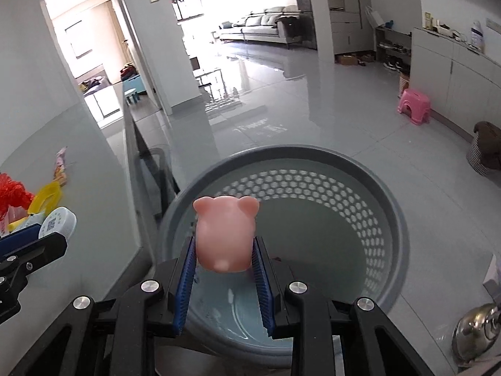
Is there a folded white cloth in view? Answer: No.
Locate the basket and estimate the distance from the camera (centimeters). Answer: (380, 206), 20.9cm
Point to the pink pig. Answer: (226, 236)
